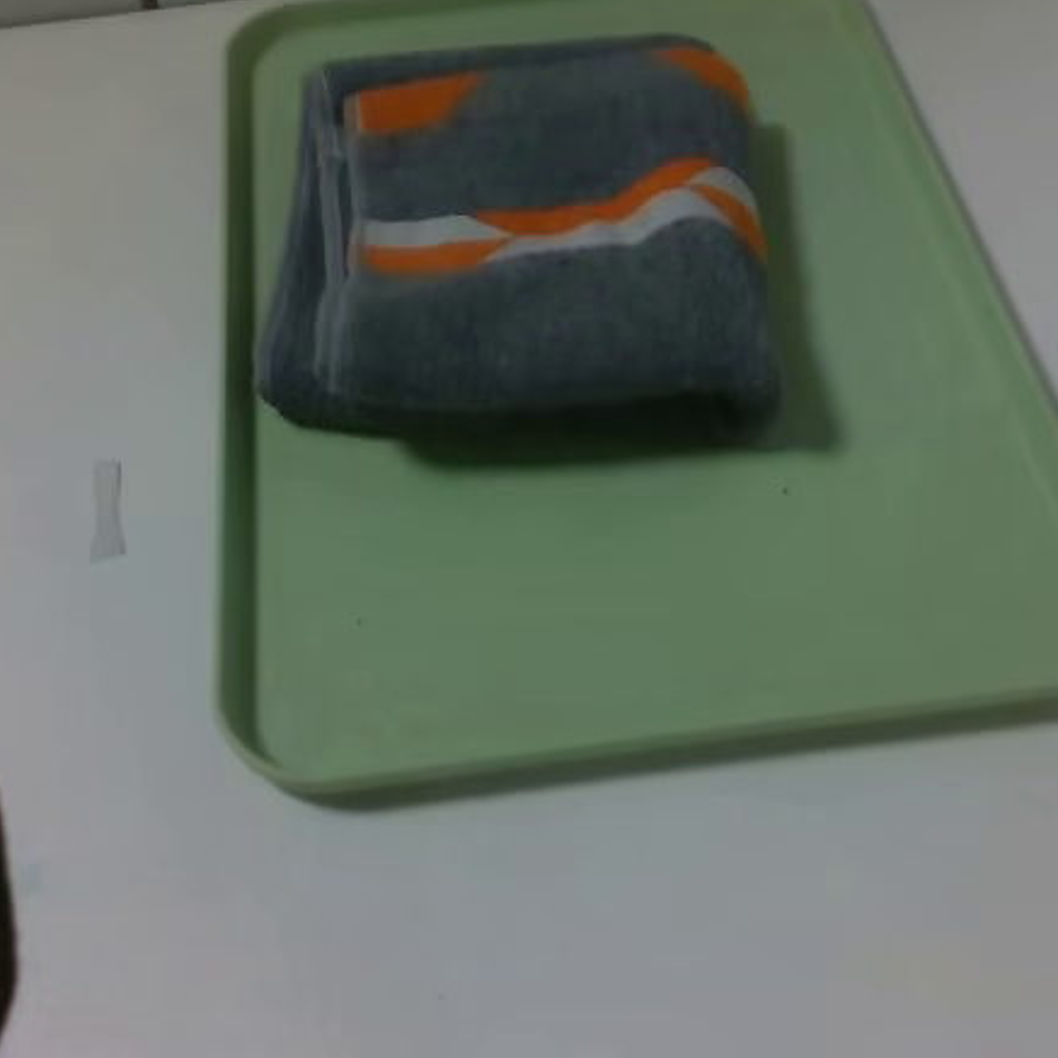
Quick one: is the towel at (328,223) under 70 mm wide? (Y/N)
N
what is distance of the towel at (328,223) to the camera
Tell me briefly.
In this image, the depth of the towel at (328,223) is roughly 506 mm.
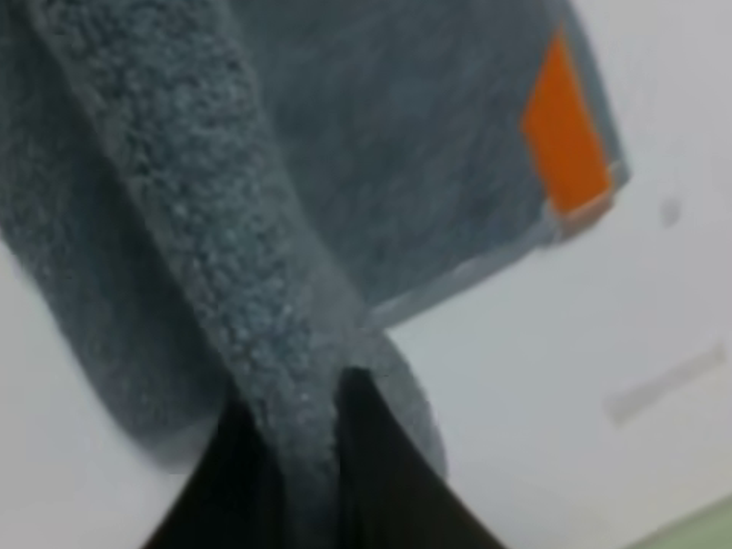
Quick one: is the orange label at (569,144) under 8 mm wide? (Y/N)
N
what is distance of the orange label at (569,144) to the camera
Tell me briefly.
In this image, the depth of the orange label at (569,144) is roughly 262 mm.
